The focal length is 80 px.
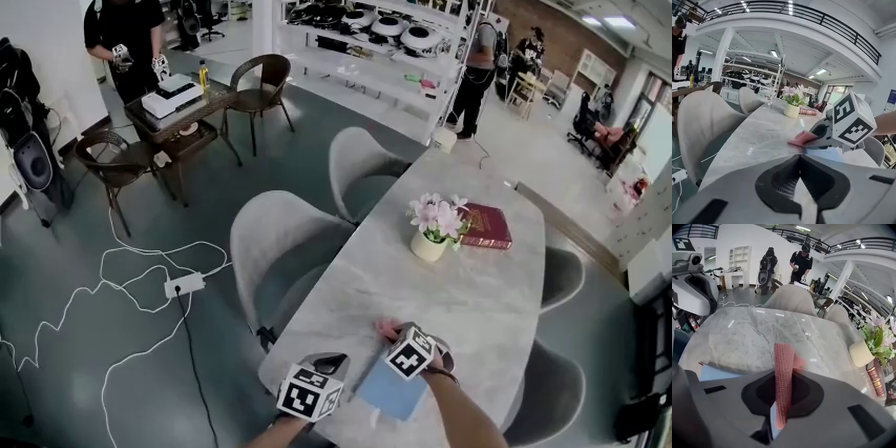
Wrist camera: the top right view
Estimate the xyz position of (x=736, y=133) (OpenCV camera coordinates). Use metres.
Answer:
(-0.157, 0.069, 0.237)

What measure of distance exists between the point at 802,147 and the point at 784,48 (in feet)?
13.929

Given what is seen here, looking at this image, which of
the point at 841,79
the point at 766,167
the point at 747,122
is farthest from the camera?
the point at 841,79

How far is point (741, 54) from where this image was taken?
2.287 metres

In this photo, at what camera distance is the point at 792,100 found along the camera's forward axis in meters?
0.498

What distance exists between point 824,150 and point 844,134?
17.8cm

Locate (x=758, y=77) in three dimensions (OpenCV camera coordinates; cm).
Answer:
(-78.3, -102.4, 225.8)

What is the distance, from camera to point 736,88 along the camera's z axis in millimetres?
2831

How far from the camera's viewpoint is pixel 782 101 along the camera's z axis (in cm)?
91.7

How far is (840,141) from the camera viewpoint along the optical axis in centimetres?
12.6

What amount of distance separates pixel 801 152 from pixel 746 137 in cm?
18.3

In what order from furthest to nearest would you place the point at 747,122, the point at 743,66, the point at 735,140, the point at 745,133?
the point at 743,66 > the point at 747,122 > the point at 745,133 > the point at 735,140

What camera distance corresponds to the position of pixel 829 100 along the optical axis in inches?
175.91

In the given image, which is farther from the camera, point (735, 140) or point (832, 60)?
point (832, 60)

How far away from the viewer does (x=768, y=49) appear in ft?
11.647

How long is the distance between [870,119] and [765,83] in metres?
2.435

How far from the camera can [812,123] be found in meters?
0.508

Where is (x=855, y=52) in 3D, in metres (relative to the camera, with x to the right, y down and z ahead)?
(2.008, -1.840, 1.406)

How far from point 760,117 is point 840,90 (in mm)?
4996

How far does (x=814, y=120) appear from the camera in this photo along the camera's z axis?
1.901 ft

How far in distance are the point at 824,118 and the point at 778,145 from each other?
6.69 inches

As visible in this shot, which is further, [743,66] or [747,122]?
[743,66]

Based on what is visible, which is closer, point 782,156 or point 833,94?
point 782,156
